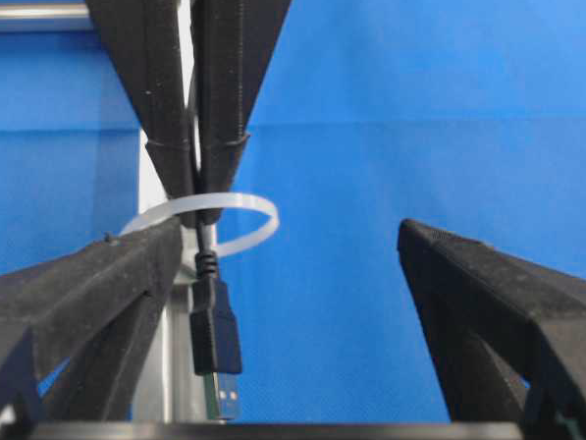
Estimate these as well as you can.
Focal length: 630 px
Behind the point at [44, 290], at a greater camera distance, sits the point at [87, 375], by 2.5 centimeters.
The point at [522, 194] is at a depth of 28.6 centimeters.
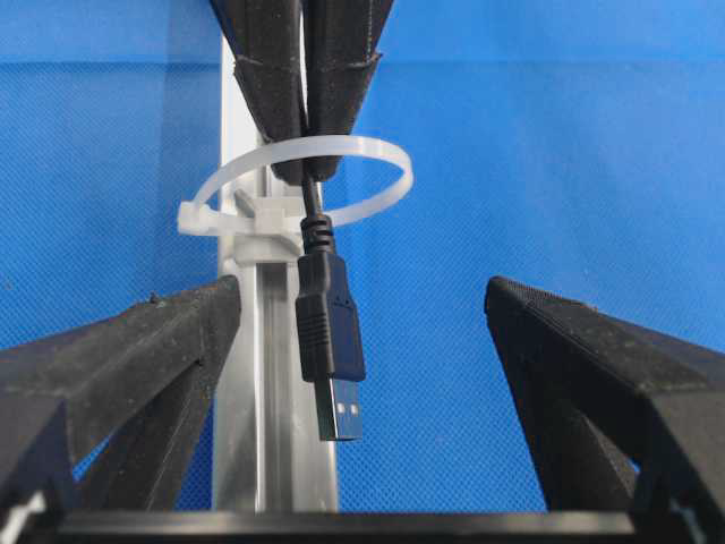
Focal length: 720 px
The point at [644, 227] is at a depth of 23.7 centimeters.
